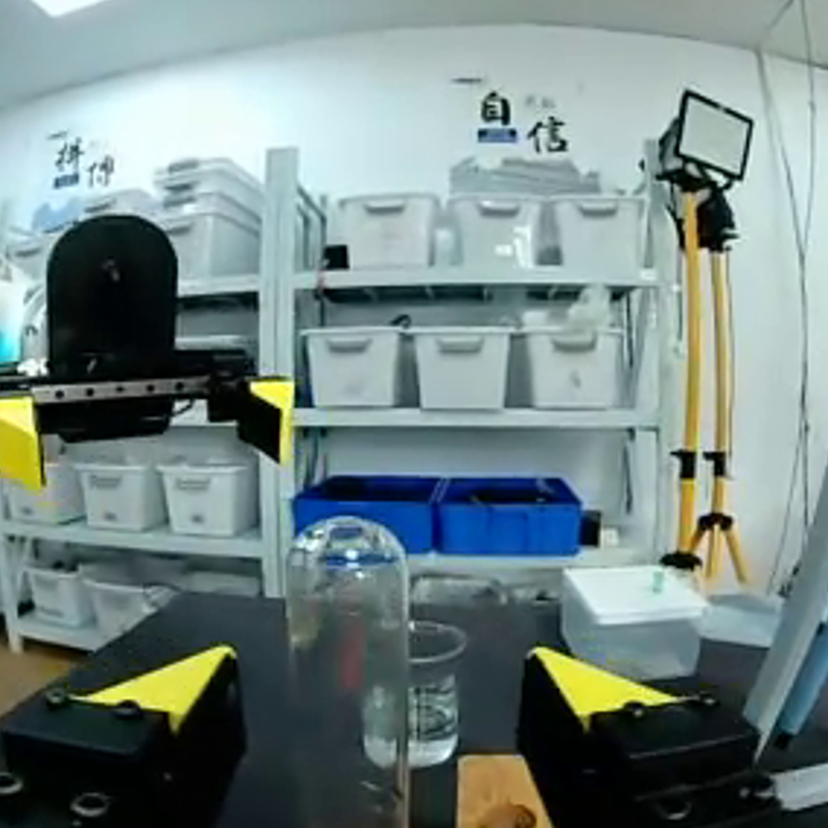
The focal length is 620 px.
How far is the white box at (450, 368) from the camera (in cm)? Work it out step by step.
Actual span ≈ 24.5 cm
Edge pixels: (418, 368), (505, 368)
Span in the image = 505 − 418 = 87 px
Distance from the camera = focal length × actual span / span in the image = 620 × 24.5 / 87 = 174.6 cm
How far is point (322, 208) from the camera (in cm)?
224.6
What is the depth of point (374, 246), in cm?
178.7
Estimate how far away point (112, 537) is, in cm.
195.1
